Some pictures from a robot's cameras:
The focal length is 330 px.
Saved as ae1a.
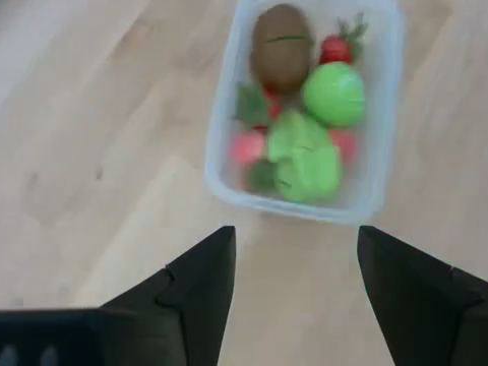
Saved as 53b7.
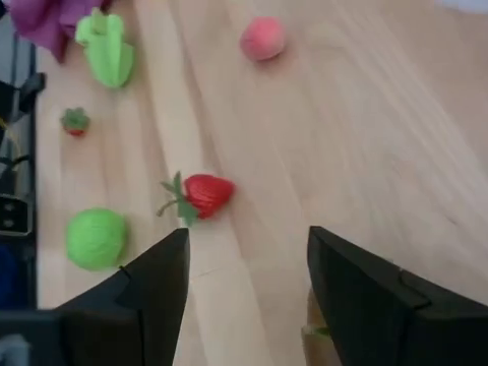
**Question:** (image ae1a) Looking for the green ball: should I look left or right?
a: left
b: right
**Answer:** b

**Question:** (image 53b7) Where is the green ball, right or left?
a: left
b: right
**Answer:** a

